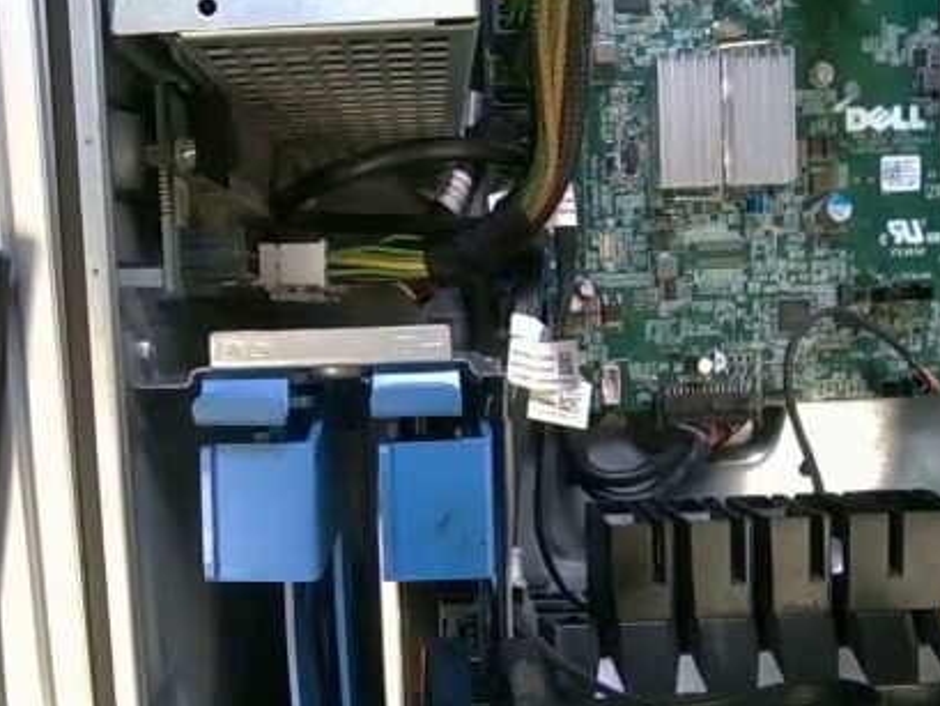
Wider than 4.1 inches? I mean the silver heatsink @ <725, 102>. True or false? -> False.
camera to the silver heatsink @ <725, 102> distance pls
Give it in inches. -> 11.4 inches.
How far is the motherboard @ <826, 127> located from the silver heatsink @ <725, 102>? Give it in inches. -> 1.5 inches.
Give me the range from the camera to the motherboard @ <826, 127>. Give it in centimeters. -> 29.7 centimeters.
